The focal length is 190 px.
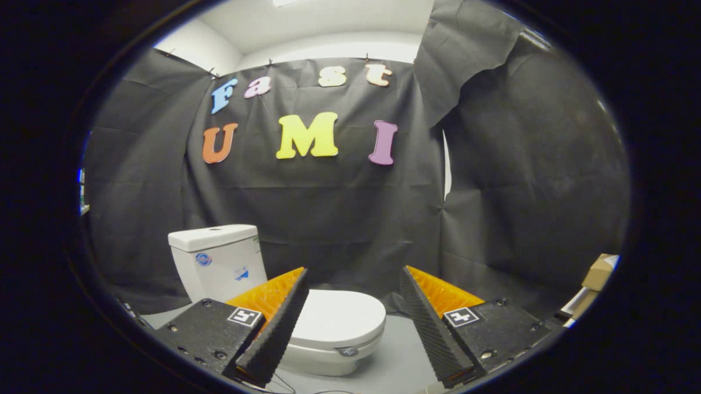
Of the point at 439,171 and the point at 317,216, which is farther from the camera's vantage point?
the point at 317,216

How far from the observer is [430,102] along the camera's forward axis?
892 millimetres

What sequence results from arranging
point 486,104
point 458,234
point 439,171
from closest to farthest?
point 486,104
point 458,234
point 439,171

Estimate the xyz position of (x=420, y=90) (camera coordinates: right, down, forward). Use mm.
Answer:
(471, -845, 1005)

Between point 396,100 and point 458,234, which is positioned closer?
point 458,234

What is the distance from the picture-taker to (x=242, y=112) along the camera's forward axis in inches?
44.27

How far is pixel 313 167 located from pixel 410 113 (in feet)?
2.555

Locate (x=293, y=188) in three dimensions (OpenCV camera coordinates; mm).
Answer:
(-377, -65, 1182)

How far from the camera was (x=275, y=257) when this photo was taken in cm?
119.4

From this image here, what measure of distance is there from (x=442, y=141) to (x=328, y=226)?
948 millimetres

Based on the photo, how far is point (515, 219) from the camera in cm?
42.9

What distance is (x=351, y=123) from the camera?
114.1 centimetres

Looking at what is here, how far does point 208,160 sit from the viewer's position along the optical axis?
1.121 metres

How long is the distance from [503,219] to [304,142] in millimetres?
1188

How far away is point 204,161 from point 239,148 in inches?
14.38

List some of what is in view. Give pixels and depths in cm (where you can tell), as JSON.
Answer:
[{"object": "toilet lid", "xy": [335, 319]}, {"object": "boxy white tank", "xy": [217, 264], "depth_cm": 43.0}, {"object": "grey floor", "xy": [399, 362]}]

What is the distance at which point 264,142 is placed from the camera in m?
1.148

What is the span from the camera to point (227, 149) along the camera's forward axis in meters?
1.133
